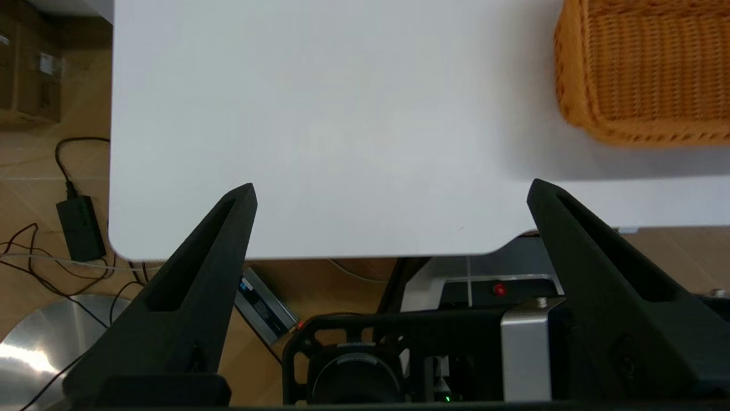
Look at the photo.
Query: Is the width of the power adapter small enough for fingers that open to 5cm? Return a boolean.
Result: false
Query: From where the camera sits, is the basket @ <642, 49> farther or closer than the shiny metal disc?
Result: closer
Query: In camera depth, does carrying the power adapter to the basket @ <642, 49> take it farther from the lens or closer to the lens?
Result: closer
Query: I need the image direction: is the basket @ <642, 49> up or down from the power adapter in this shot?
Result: up
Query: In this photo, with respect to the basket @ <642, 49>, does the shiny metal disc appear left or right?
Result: left
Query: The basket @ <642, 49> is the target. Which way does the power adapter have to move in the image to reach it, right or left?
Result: right
